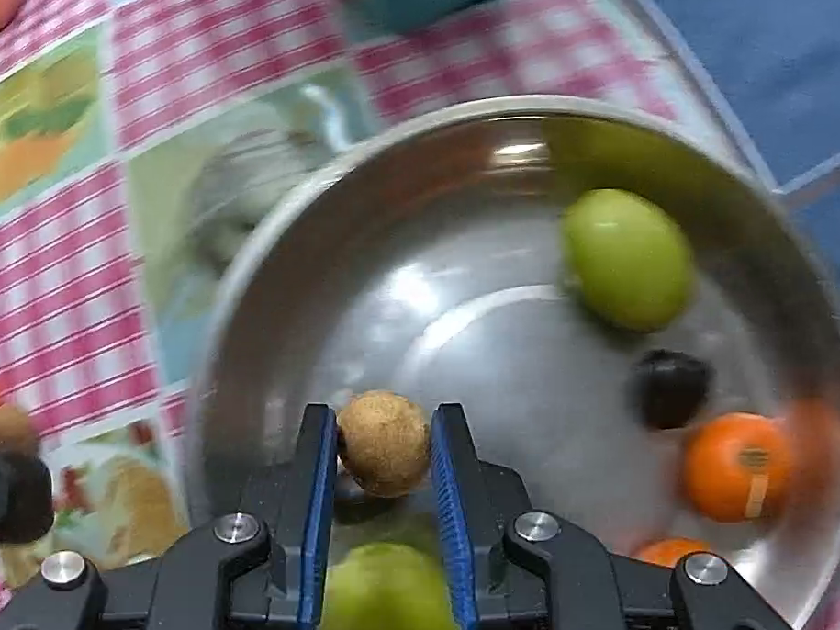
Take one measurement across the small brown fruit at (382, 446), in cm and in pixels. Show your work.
True span ≈ 2.6 cm
Opposite edges: (382, 390), (382, 498)
Span in the image = 498 - 390 = 108 px
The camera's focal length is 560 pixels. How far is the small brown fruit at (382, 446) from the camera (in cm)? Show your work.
Distance from the camera = focal length × true span / span in the image = 560 × 2.6 / 108 = 13.5 cm
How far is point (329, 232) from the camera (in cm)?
19.5
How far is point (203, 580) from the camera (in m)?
0.07
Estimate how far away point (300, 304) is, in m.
0.20
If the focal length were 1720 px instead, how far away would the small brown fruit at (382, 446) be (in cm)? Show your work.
Distance from the camera = focal length × true span / span in the image = 1720 × 2.6 / 108 = 41.4 cm
